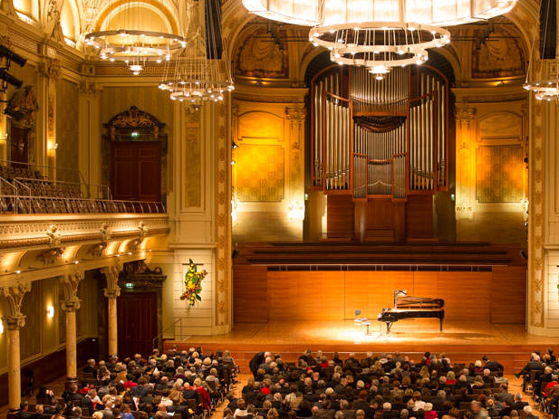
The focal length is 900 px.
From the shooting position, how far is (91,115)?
26590 mm

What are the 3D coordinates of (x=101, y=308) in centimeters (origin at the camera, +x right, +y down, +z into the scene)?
(-506, 281, 2646)

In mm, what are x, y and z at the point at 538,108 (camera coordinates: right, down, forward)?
(7705, -3016, 25987)

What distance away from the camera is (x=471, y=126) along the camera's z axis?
31663 millimetres

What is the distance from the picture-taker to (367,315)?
28.4 m

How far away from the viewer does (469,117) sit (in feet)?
104

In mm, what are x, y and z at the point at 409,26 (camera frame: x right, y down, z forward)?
(1582, -2235, 10780)

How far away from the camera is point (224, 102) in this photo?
1056 inches

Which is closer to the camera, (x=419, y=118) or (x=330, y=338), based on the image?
(x=330, y=338)

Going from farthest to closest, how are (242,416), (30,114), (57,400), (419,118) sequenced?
1. (419,118)
2. (30,114)
3. (57,400)
4. (242,416)

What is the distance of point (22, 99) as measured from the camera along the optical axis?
22172 millimetres

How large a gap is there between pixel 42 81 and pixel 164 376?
8.97m

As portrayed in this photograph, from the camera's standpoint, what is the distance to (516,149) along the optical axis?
31.1 metres

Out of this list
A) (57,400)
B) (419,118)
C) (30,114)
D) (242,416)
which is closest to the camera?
(242,416)

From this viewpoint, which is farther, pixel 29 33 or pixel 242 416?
pixel 29 33

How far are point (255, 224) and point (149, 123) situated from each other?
282 inches

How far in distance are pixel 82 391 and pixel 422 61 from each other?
9.56 metres

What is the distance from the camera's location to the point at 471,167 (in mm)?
31744

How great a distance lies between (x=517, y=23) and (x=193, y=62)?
9924 mm

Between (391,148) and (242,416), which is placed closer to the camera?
(242,416)

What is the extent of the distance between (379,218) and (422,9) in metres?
20.2

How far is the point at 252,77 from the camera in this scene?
3179 centimetres

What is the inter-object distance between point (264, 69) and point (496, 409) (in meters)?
19.3
